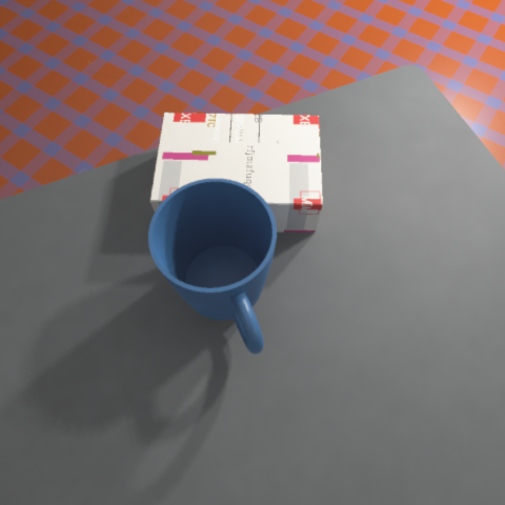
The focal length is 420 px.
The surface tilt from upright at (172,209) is 3°.
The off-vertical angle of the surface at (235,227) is 6°.
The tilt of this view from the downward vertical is 25°.
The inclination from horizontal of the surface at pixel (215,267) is 0°.
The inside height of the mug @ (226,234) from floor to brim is 82 millimetres.
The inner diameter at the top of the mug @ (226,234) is 73 millimetres.
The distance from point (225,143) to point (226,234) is 73 millimetres.
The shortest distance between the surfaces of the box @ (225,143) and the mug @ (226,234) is 9 millimetres.
